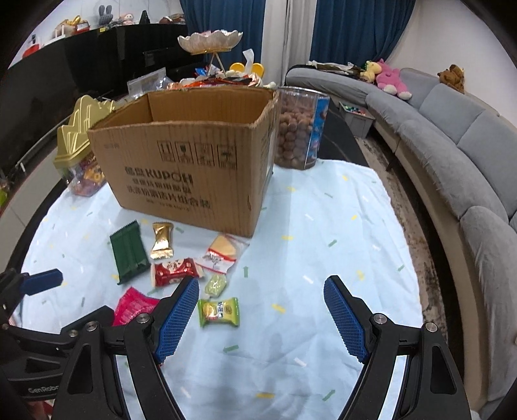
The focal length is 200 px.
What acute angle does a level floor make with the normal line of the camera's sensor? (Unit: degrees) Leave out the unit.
47
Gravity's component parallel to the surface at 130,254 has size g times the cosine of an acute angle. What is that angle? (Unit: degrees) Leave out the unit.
87
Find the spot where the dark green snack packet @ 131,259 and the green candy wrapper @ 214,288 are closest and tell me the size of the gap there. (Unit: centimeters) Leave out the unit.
7.5
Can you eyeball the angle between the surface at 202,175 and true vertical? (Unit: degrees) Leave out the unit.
1
